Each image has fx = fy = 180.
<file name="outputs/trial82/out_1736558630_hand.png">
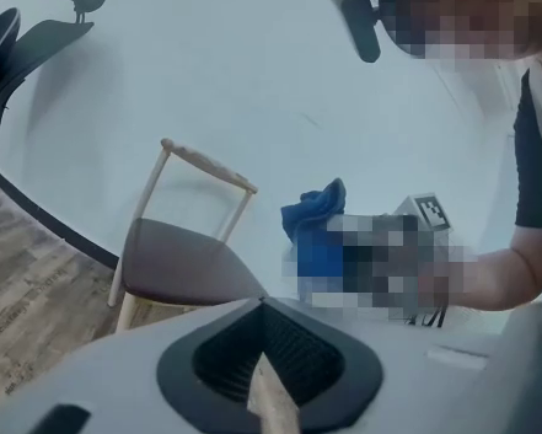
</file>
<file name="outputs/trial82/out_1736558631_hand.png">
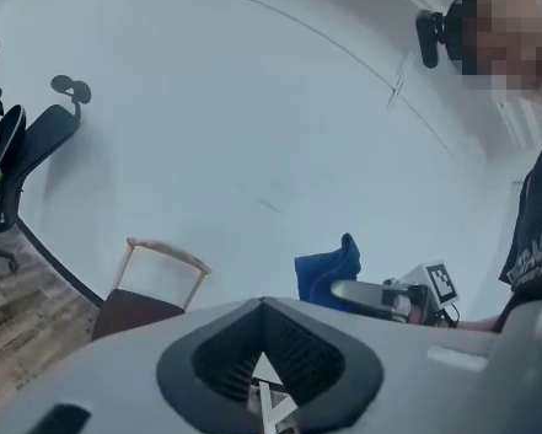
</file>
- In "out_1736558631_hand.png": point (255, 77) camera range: 33 in
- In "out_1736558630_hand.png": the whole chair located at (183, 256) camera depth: 18 in
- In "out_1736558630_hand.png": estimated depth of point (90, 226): 25 in
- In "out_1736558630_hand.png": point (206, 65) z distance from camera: 25 in
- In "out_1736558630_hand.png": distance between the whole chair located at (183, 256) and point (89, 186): 25 in
